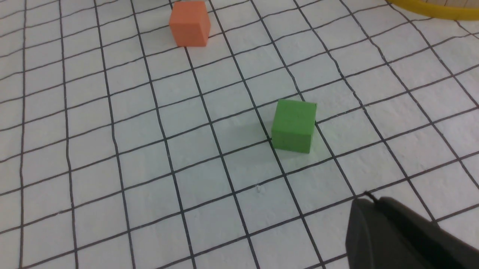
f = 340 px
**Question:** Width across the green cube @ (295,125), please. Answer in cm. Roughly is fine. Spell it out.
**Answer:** Four centimetres

